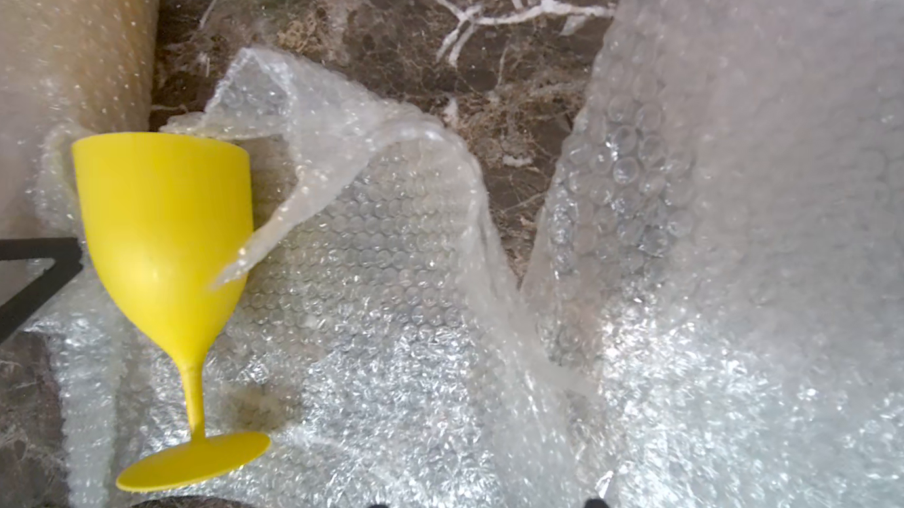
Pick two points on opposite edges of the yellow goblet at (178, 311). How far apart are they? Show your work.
Physical span ≈ 16.7 cm
Endpoints: (158, 134), (199, 481)
Span in pixels = √((199 − 158)² + (481 − 134)²) = 349 px
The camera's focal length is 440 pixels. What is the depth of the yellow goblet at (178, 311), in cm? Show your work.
Distance from the camera = focal length × physical span ÷ span in pixels = 440 × 16.7 ÷ 349 = 21.1 cm
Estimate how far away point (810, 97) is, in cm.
18.3
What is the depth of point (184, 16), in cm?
31.4
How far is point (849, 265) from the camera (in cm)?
18.0
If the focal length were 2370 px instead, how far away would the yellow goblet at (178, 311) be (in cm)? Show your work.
Distance from the camera = focal length × physical span ÷ span in pixels = 2370 × 16.7 ÷ 349 = 113.4 cm
